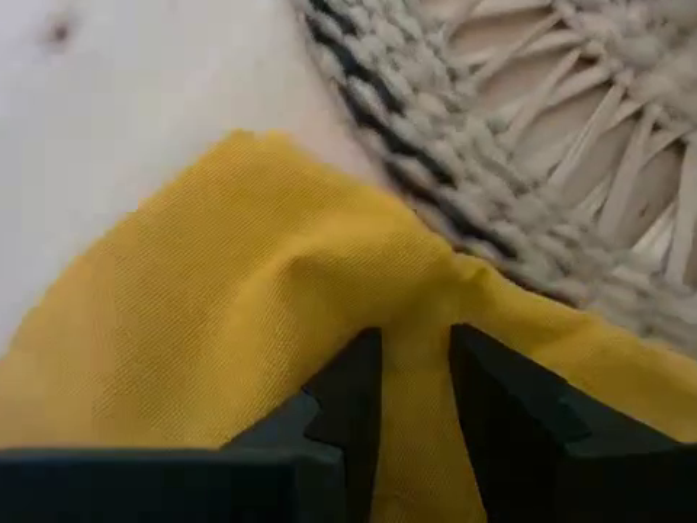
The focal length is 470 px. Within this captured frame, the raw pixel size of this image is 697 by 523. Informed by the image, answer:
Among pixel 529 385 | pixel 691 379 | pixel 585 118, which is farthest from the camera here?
pixel 585 118

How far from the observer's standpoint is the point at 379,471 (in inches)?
4.00

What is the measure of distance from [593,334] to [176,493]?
0.089 metres

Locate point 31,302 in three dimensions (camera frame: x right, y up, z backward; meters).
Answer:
(-0.076, -0.010, -0.117)

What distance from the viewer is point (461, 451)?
101 millimetres

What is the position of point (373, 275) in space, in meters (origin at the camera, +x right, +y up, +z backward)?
(0.006, -0.003, -0.100)

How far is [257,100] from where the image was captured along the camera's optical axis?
12.1cm

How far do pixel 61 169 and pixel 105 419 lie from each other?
6.5 centimetres

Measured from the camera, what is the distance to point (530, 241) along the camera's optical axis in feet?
0.355

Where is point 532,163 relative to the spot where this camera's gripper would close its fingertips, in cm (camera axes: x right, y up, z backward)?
(2.8, 4.4, -0.3)

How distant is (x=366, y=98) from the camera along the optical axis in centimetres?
11.7

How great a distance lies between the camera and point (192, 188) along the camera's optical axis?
0.352 feet

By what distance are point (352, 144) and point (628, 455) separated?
9.3 centimetres

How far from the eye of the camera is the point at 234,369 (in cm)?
9.9

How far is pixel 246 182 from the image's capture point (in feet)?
0.349

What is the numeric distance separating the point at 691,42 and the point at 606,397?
92 millimetres

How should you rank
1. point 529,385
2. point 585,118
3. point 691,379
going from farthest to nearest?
1. point 585,118
2. point 691,379
3. point 529,385

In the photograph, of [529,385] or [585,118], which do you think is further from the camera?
[585,118]

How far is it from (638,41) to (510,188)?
53 mm

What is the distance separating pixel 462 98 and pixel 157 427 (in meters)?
0.103

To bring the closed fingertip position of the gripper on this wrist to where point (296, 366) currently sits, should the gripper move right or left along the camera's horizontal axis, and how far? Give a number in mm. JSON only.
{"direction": "left", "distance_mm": 27}

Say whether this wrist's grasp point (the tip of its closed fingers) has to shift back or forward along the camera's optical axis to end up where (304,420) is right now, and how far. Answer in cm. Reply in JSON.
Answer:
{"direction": "back", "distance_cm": 4.6}

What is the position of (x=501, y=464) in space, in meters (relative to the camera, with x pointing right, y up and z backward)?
(0.024, -0.032, -0.072)

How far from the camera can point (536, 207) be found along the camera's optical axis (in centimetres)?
10.9

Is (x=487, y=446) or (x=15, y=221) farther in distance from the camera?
(x=15, y=221)

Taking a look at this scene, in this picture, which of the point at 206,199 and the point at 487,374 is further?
the point at 206,199

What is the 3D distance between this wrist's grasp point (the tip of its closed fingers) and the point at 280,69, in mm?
79
